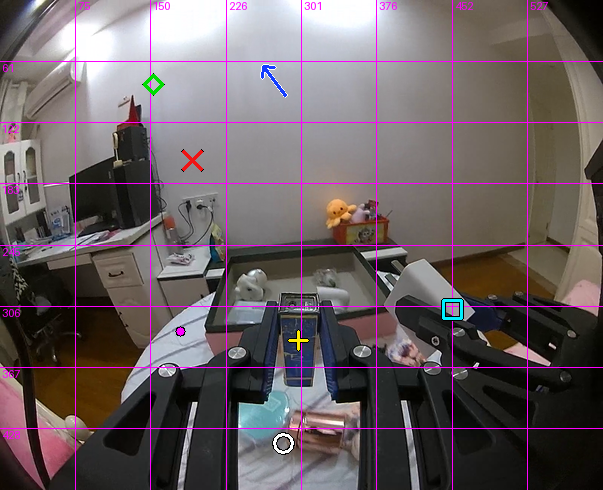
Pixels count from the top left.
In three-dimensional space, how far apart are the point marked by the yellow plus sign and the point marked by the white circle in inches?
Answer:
6.5 inches
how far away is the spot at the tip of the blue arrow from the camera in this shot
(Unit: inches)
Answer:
43.5 inches
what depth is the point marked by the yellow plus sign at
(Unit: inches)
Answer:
4.4 inches
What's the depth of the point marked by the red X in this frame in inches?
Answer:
49.9 inches
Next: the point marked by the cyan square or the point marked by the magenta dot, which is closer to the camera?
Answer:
the point marked by the cyan square
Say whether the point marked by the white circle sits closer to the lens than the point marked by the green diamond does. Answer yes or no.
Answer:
yes
